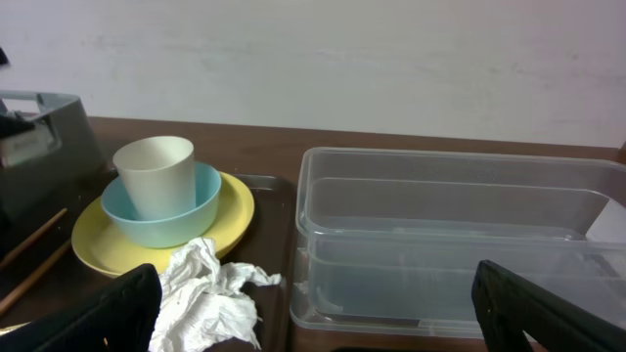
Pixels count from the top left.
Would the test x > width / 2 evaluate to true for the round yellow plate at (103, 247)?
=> No
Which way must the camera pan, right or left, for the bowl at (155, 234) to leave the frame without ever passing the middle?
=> Right
